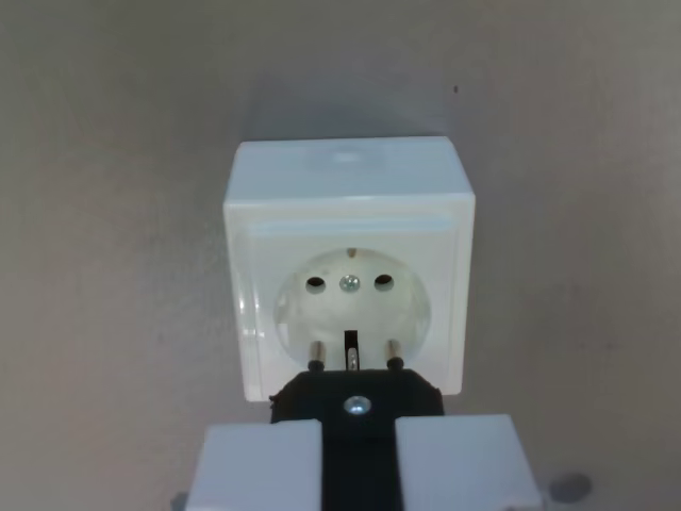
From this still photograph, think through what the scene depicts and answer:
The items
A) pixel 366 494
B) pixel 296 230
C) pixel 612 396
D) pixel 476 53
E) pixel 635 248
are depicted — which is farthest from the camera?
pixel 612 396

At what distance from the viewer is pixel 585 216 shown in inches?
8.24

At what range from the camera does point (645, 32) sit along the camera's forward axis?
0.605 ft

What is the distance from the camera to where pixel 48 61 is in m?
0.18

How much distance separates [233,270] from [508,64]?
0.325 feet

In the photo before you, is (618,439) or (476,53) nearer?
(476,53)

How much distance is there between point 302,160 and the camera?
17.7 centimetres

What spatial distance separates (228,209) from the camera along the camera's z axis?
0.502ft

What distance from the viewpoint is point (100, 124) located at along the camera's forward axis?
19.0 centimetres

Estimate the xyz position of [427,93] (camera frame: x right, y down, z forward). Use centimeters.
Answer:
(2.4, -4.9, 19.0)

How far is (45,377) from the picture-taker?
230 mm

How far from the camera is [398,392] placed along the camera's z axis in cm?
11.7

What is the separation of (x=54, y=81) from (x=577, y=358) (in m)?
0.19

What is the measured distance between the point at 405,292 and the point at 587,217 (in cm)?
7.5

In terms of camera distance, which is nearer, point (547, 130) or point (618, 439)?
point (547, 130)

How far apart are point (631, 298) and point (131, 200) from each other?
17.0cm

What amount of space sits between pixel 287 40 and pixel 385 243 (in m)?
0.07

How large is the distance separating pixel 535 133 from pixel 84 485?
0.697ft

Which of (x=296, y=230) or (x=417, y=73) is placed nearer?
(x=296, y=230)

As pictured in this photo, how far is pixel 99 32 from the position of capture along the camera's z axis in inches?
7.05

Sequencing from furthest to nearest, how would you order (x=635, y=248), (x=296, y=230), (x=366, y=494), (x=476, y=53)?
(x=635, y=248)
(x=476, y=53)
(x=296, y=230)
(x=366, y=494)

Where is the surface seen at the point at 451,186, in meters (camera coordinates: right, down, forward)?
(0.027, -0.018, 0.159)

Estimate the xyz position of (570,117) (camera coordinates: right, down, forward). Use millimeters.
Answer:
(68, -43, 195)
